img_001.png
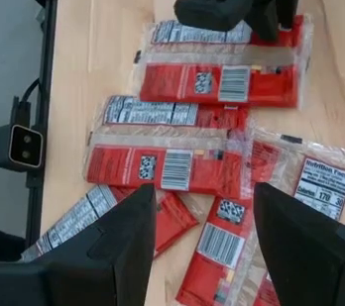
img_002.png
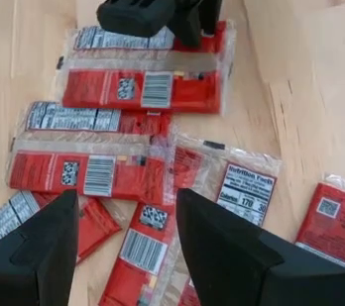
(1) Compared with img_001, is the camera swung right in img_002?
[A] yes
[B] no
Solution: [A]
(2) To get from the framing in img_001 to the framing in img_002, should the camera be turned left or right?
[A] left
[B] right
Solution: [B]
